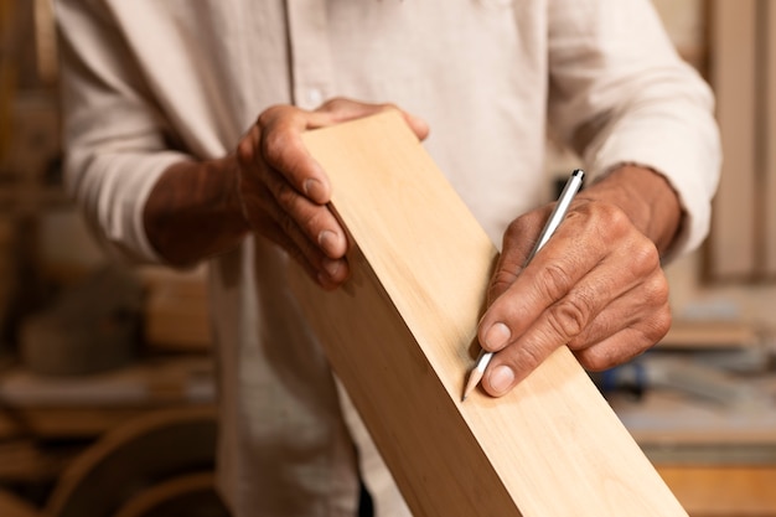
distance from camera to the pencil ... 33 inches
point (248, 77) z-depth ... 43 inches
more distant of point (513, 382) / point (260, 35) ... point (260, 35)
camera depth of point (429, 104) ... 43 inches
